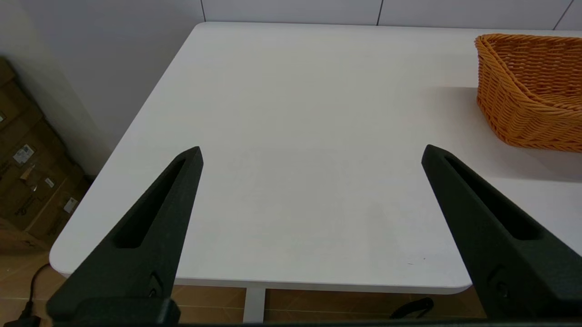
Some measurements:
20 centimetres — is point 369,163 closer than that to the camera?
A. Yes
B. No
B
